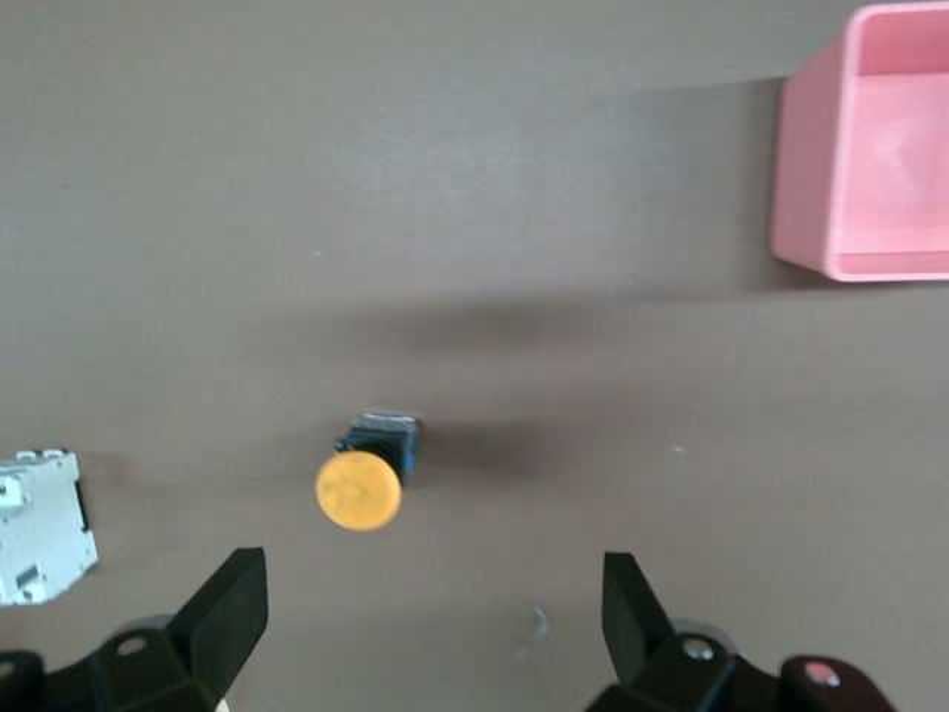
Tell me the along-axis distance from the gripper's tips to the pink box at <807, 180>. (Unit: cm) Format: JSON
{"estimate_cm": 12.0}
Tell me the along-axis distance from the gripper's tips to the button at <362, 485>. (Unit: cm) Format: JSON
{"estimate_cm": 10.4}
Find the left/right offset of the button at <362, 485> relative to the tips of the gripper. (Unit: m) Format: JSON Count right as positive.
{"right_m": -0.042}
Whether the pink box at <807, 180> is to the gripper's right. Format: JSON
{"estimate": true}
